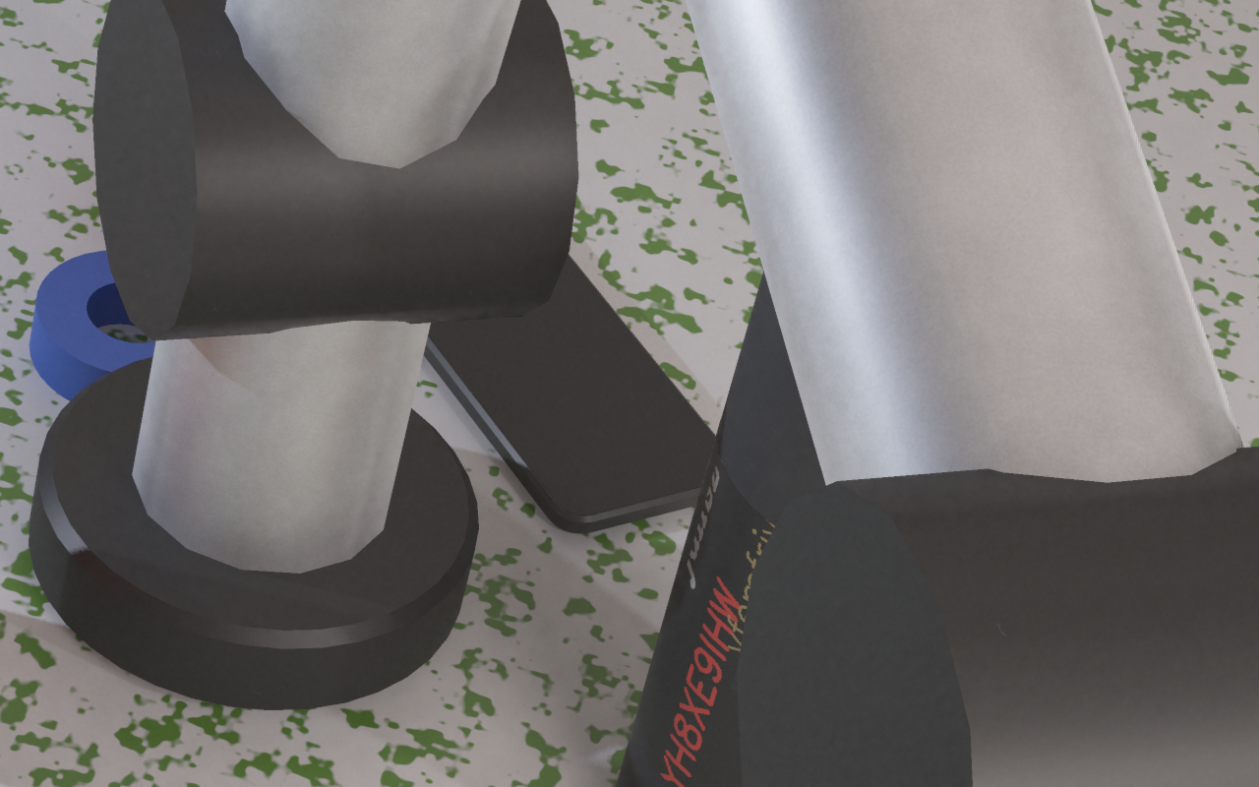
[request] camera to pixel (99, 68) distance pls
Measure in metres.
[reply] 1.39
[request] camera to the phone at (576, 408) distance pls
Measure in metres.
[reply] 1.56
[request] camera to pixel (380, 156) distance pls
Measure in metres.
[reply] 1.32
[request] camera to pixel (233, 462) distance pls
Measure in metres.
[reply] 1.40
